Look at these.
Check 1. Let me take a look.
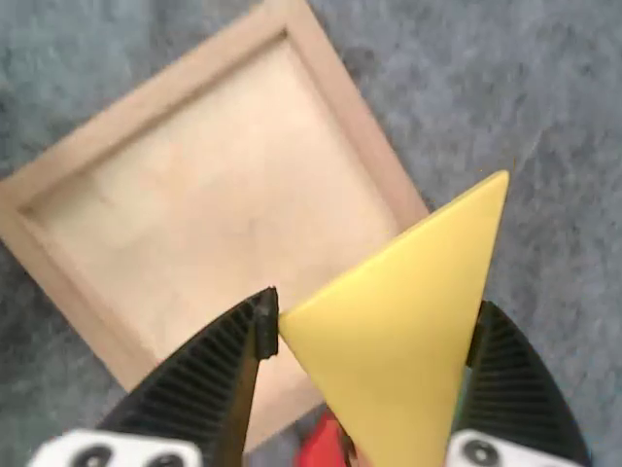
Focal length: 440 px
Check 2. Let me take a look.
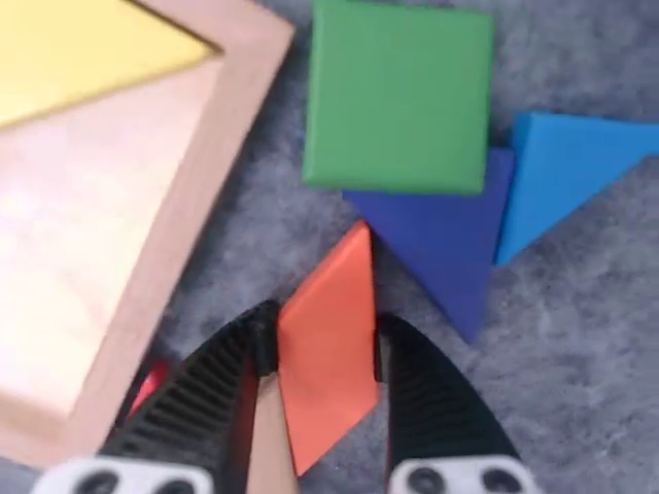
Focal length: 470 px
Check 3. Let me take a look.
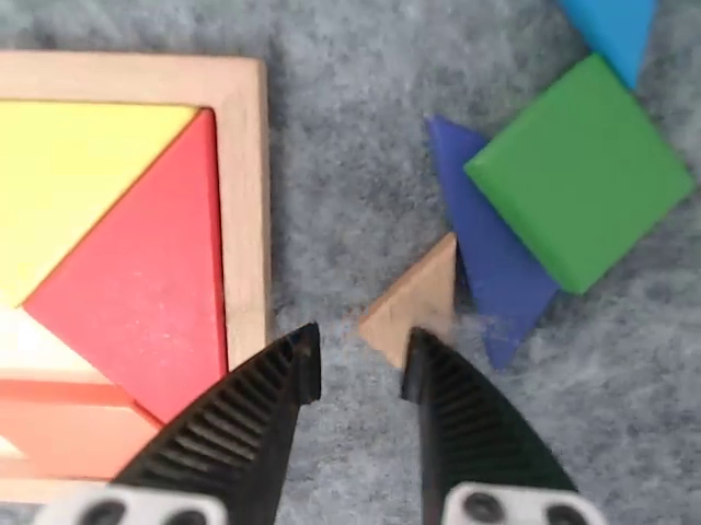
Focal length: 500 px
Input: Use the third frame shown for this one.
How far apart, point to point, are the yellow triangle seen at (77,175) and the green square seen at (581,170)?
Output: Somewhere around 10.3 cm.
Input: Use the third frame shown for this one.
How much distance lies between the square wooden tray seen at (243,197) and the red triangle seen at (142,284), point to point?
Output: Estimated: 3.3 cm.
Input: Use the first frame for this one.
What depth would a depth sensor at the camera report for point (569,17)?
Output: Point (569,17) sits about 16.5 cm away.
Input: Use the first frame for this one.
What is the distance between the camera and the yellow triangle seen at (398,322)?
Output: The camera is 11.3 cm from the yellow triangle seen at (398,322).
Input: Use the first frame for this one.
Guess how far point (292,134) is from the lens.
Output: About 16.0 cm.
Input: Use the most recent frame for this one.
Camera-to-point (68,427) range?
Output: Its depth is about 13.4 cm.
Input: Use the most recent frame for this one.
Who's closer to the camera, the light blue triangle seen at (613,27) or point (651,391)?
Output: The light blue triangle seen at (613,27) is the nearer one.
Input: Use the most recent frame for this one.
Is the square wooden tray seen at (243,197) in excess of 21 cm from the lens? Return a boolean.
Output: False
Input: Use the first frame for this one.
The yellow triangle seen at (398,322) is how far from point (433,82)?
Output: They're about 9.6 cm apart.
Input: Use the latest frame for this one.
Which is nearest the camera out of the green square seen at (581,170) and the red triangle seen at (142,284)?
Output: The green square is closer.
